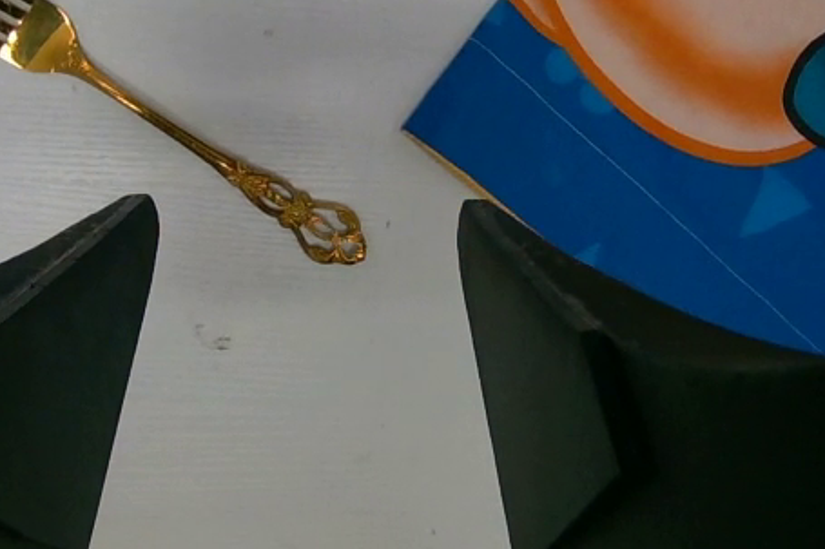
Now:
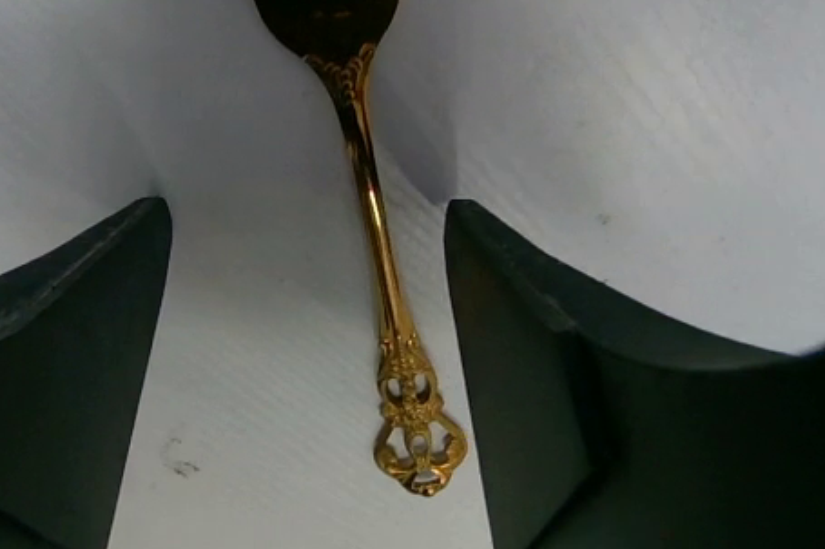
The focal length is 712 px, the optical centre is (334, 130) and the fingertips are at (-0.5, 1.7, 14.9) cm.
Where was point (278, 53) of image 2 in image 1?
[44, 79]
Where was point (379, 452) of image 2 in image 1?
[309, 251]
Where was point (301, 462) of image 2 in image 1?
[292, 296]
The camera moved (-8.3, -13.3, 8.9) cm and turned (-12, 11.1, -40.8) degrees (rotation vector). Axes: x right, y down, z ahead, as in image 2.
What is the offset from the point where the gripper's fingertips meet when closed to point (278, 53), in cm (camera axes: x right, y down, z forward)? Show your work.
Same point in image 1: (44, 79)
Lens distortion: small
Without the rotation = (44, 79) rotated by (12, -11.1, 40.8) degrees = (34, -340)
Disparity in y = -340 - 53 = -393 px
Pixels from centre = -340 - 130 = -470 px
Depth = (focal length × move down - pixels from centre × move ahead) / disparity = (712 × (-13.3) - (-470) × 8.9) / (-393) = (-9469.6 - (-4183)) / (-393) = -5286.6 / (-393) = 13.5 cm
Right of the camera = (x - centre x) × depth / focal length = (278 - 334) × 13.5 / 712 = -1.1 cm
Down from the camera = (y - centre y) × depth / focal length = (53 - 130) × 13.5 / 712 = -1.5 cm
Offset = (right, down, depth) - fingertips = (-1.1, -1.5, 13.5) - (-0.5, 1.7, 14.9) = (-0.6, -3.2, -1.4) cm
Between the fingers? no
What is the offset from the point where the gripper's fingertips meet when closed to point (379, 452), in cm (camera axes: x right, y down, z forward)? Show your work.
Same point in image 1: (309, 251)
Lens distortion: small
Without the rotation = (309, 251) rotated by (12, -11.1, 40.8) degrees = (156, 19)
Disparity in y = 19 - 452 = -433 px
Pixels from centre = 19 - 130 = -111 px
Depth = (focal length × move down - pixels from centre × move ahead) / disparity = (712 × (-13.3) - (-111) × 8.9) / (-433) = (-9469.6 - (-987.9)) / (-433) = -8481.7 / (-433) = 19.6 cm
Right of the camera = (x - centre x) × depth / focal length = (379 - 334) × 19.6 / 712 = 1.2 cm
Down from the camera = (y - centre y) × depth / focal length = (452 - 130) × 19.6 / 712 = 8.9 cm
Offset = (right, down, depth) - fingertips = (1.2, 8.9, 19.6) - (-0.5, 1.7, 14.9) = (1.7, 7.2, 4.7) cm
Between the fingers? no
